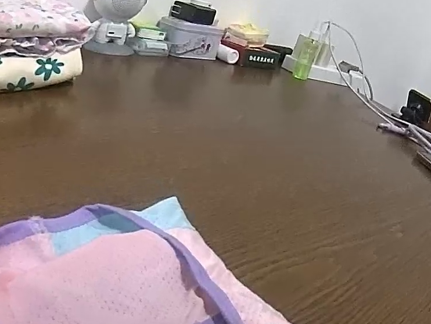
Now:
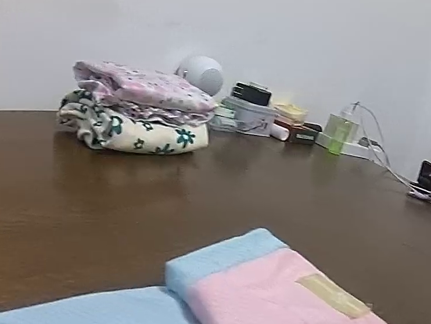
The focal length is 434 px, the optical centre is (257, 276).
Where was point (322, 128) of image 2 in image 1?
[290, 50]
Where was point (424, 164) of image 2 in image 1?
[412, 94]
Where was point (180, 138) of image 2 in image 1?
[41, 69]
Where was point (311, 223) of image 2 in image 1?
[163, 164]
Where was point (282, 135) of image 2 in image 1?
[230, 58]
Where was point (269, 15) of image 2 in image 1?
out of view
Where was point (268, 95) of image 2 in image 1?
[211, 12]
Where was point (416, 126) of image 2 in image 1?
[421, 56]
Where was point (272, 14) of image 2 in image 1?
out of view
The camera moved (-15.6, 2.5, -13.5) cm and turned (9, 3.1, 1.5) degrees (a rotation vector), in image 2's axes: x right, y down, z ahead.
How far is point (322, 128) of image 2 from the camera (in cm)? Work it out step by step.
Match in image 1: (290, 50)
Lens distortion: too large to triangulate
Depth by eye ≈ 110.5 cm
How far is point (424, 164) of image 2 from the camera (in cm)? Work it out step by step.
Match in image 1: (412, 94)
Lens distortion: too large to triangulate
Depth by eye ≈ 103.0 cm
